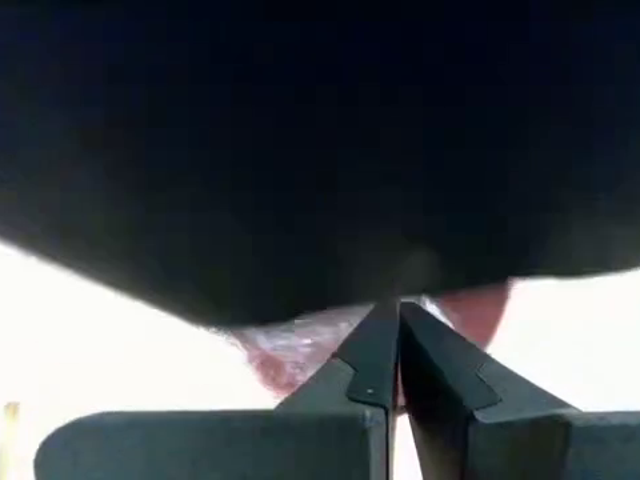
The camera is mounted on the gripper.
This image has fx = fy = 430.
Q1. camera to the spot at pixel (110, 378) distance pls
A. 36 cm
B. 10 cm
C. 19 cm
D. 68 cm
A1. C

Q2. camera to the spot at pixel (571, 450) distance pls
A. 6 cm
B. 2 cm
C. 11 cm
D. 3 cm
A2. D

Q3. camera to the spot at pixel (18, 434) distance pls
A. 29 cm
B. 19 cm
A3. B

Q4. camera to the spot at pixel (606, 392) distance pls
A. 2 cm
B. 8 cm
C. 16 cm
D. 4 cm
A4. C

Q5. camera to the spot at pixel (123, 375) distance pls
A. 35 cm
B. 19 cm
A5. B

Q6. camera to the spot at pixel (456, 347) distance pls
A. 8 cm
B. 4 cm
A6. A

